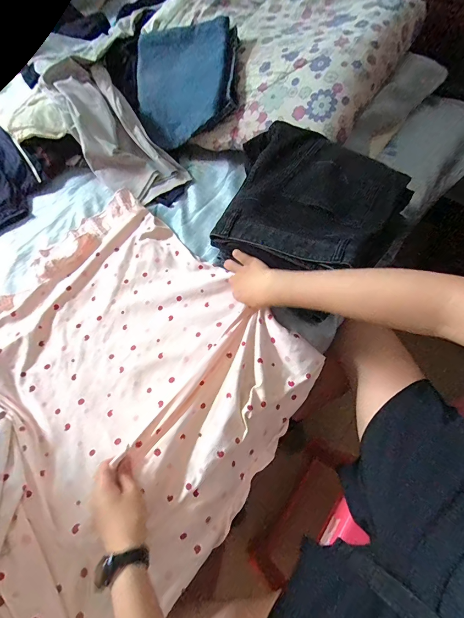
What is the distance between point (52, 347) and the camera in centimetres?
54.3

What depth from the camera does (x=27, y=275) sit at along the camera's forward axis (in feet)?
2.02

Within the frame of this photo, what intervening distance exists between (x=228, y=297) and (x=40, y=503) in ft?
1.29

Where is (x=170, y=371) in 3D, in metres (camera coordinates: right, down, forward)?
(-0.100, 0.101, 0.512)

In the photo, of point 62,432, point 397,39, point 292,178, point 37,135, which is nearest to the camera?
point 62,432

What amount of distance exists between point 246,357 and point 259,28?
2.204 ft

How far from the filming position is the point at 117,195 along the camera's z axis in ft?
2.14

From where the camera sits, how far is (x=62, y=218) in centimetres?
68.7

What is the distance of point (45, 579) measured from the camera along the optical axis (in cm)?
36.4

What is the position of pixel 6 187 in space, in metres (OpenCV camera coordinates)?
(-0.488, -0.264, 0.689)

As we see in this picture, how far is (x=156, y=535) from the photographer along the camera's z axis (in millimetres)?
417

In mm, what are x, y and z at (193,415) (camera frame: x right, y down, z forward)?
(-57, 160, 476)

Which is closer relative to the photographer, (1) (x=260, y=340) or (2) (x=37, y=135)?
(1) (x=260, y=340)

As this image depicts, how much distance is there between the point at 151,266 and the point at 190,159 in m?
0.30

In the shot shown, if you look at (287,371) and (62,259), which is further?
(62,259)

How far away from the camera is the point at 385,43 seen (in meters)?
0.59

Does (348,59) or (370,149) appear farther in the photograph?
(370,149)

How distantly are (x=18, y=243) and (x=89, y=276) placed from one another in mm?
197

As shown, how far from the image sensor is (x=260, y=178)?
1.830 ft

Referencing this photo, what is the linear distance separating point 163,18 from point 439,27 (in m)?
0.63

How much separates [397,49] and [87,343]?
2.614ft

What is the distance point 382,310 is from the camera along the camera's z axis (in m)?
0.34

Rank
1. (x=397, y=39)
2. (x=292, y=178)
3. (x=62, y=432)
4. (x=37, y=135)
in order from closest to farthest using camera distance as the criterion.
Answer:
(x=62, y=432) → (x=292, y=178) → (x=397, y=39) → (x=37, y=135)
